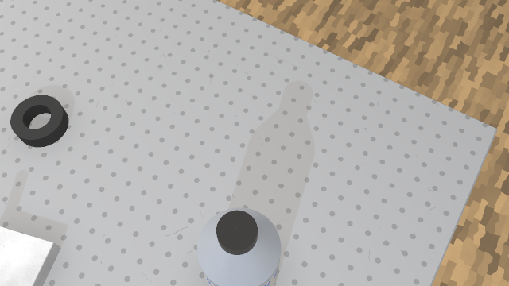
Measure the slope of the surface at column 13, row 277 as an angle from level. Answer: About 0 deg.
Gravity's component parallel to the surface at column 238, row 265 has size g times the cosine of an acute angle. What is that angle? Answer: About 34 deg.
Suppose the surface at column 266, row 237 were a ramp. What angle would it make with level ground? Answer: About 56 deg.
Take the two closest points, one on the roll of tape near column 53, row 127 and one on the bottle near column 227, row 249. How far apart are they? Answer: About 23.1 cm.
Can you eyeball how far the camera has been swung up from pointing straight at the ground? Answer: About 27 deg.
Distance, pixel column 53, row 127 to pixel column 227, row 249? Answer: About 30.5 cm.
